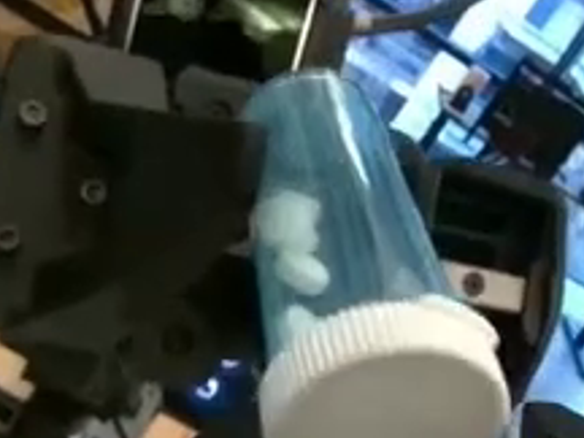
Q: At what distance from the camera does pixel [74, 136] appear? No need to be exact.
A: 17 cm
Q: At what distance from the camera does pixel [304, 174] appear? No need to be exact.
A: 12 cm
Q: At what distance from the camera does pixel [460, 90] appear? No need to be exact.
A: 466 cm
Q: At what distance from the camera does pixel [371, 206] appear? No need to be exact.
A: 11 cm
